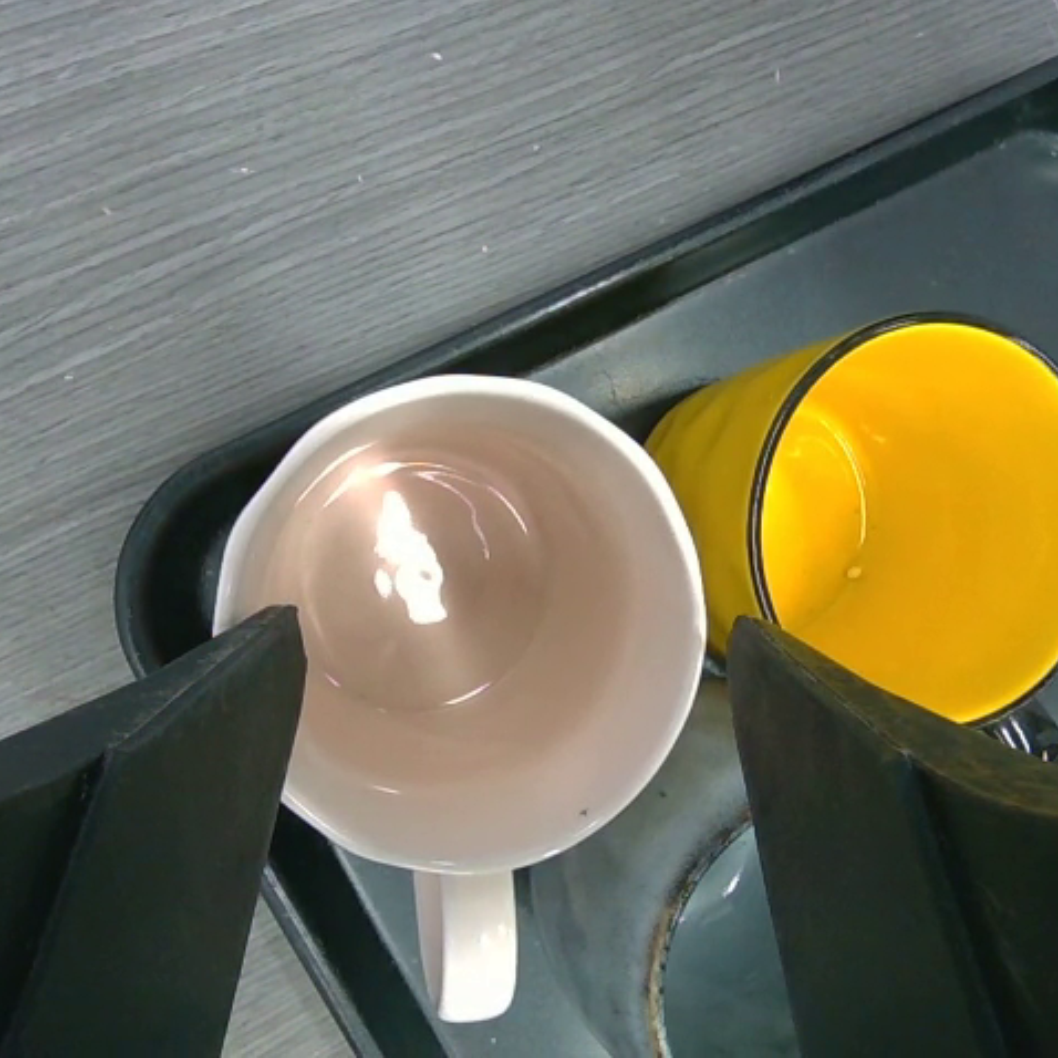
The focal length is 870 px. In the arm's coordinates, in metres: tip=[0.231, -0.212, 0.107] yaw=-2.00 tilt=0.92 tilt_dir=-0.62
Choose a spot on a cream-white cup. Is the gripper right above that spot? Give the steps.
Cream-white cup: at (476, 547)
Going straight down, the gripper lands at: (436, 598)
Gap right in the picture ≈ 0.010 m
Gap up in the picture ≈ 0.014 m
Picture right, in the arm's axes = (cos(yaw), sin(yaw)) = (cos(-2.00), sin(-2.00)) = (-0.416, -0.909)
Picture up, in the arm's axes = (-sin(yaw), cos(yaw)) = (0.909, -0.416)
Move = gap right · picture right + gap up · picture up = 0.010 · (-0.416, -0.909) + 0.014 · (0.909, -0.416) = (0.009, -0.015) m
New position = tip + move = (0.231, -0.212) + (0.009, -0.015) = (0.240, -0.227) m
Distance to move = √(0.009² + (-0.015)²) = 0.017 m
Lined up (within 0.02 m)? 0.017 < 0.02, so yes
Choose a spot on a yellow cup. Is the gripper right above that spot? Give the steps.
Yellow cup: at (890, 488)
Going straight down, the gripper lands at: (436, 598)
Gap right in the picture ≈ 0.128 m
Gap up in the picture ≈ 0.031 m
Picture right, in the arm's axes = (cos(yaw), sin(yaw)) = (cos(-2.00), sin(-2.00)) = (-0.416, -0.909)
Picture up, in the arm's axes = (-sin(yaw), cos(yaw)) = (0.909, -0.416)
Move = gap right · picture right + gap up · picture up = 0.128 · (-0.416, -0.909) + 0.031 · (0.909, -0.416) = (-0.025, -0.129) m
New position = tip + move = (0.231, -0.212) + (-0.025, -0.129) = (0.206, -0.341) m
Distance to move = √((-0.025)² + (-0.129)²) = 0.131 m
Lined up (within 0.02 m)? 0.131 ≥ 0.02, so no
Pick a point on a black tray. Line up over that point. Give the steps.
Black tray: at (1048, 211)
Going straight down, the gripper lands at: (436, 598)
Gap right in the picture ≈ 0.200 m
Gap up in the picture ≈ 0.125 m
Picture right, in the arm's axes = (cos(yaw), sin(yaw)) = (cos(-2.00), sin(-2.00)) = (-0.416, -0.909)
Picture up, in the arm's axes = (-sin(yaw), cos(yaw)) = (0.909, -0.416)
Move = gap right · picture right + gap up · picture up = 0.200 · (-0.416, -0.909) + 0.125 · (0.909, -0.416) = (0.030, -0.234) m
New position = tip + move = (0.231, -0.212) + (0.030, -0.234) = (0.261, -0.446) m
Distance to move = √(0.030² + (-0.234)²) = 0.236 m
Lined up before moving (within 0.02 m)? 0.236 ≥ 0.02, so no
